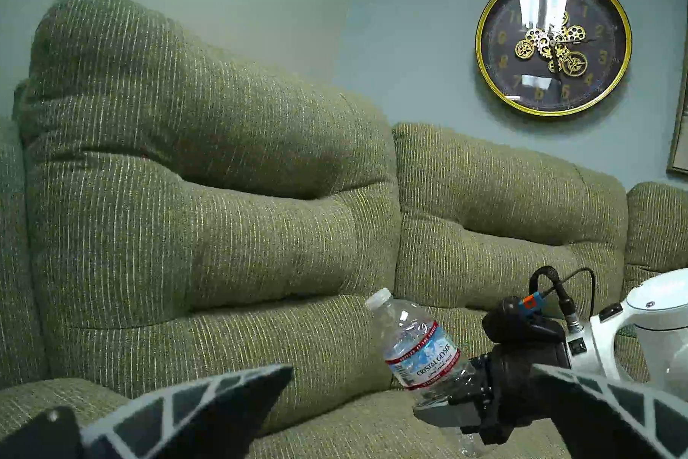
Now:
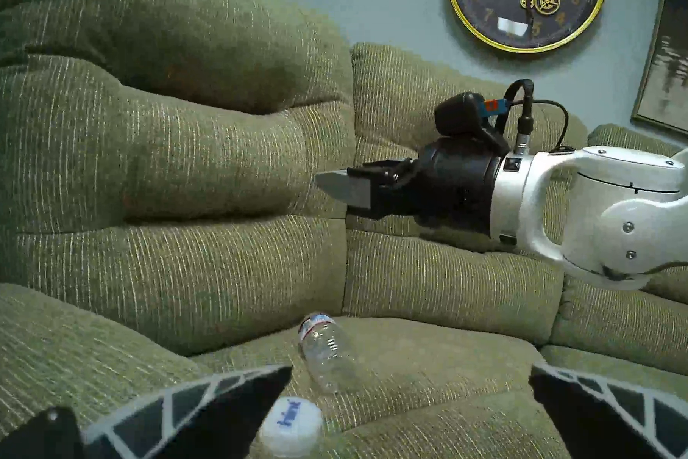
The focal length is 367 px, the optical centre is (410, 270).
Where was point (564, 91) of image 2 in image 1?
[599, 153]
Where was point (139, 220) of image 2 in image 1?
[202, 310]
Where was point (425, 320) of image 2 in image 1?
hidden
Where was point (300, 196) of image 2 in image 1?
[351, 276]
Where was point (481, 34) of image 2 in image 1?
[511, 101]
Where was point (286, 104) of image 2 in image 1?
[335, 188]
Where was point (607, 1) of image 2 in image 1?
[633, 58]
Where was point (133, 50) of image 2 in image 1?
[193, 148]
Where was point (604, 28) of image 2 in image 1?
[632, 84]
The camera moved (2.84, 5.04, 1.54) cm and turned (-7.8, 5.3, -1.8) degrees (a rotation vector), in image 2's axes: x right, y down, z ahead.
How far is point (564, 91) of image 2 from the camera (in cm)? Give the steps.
Same point in image 1: (599, 153)
Lens distortion: too large to triangulate
Depth by eye ≈ 135.0 cm
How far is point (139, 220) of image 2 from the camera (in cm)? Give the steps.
Same point in image 1: (202, 310)
Lens distortion: too large to triangulate
Depth by eye ≈ 50.5 cm
